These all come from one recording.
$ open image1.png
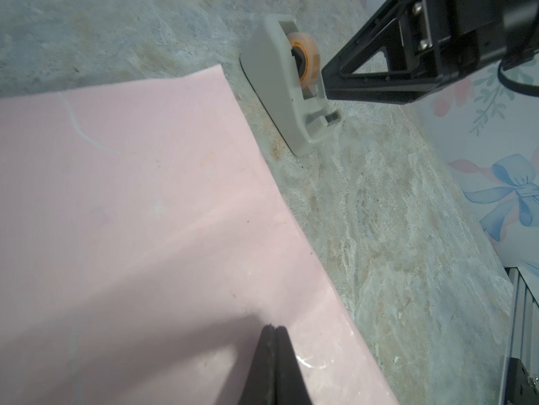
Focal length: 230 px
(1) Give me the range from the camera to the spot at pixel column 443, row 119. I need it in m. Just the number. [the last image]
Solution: 0.469
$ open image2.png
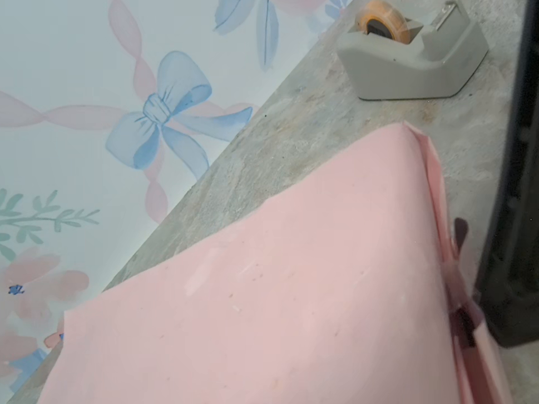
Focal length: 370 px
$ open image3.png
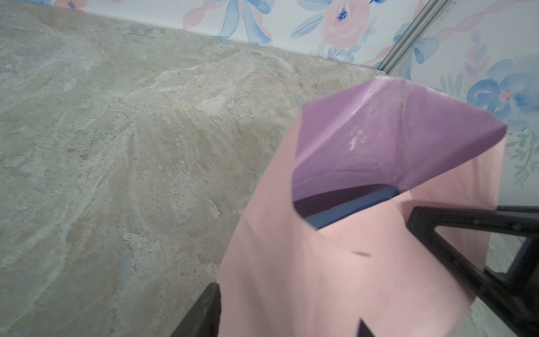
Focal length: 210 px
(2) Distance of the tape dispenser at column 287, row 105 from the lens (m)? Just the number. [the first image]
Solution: 0.220
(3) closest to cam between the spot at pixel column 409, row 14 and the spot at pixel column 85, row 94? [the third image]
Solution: spot at pixel column 85, row 94
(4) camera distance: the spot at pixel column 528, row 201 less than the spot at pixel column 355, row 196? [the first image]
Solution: Nope
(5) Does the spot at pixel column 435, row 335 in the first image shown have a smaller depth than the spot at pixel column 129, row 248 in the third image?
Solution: Nope
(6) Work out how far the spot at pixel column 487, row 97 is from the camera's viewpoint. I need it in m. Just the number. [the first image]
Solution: 0.413
